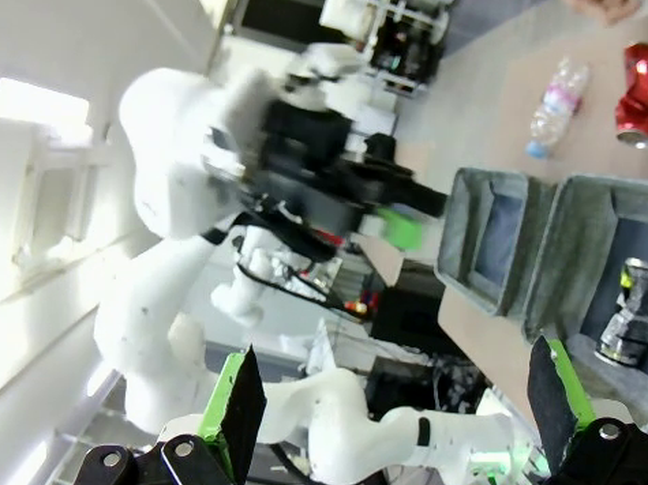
Judge whether the point at (415, 274) lies more than 16 feet away from the camera.
A) Yes
B) No
Answer: B
Which object lies further away from the lens, the point at (501, 147) or the point at (96, 369)?
A) the point at (96, 369)
B) the point at (501, 147)
Answer: A
How far back from the lens is the point at (423, 474)?
A) 1 foot
B) 2 feet
C) 4 feet
D) 8 feet
Answer: D
The point at (87, 25): how much farther than the point at (27, 30)?
A) 2 feet
B) 1 foot
Answer: A
I need the actual distance from the point at (415, 274) to the point at (87, 25), not the on-screen one.
A) 3 feet
B) 16 feet
C) 7 feet
Answer: C
Distance from the point at (27, 30) to the point at (423, 474)?
A) 10 feet
B) 5 feet
C) 37 feet
D) 19 feet
Answer: A
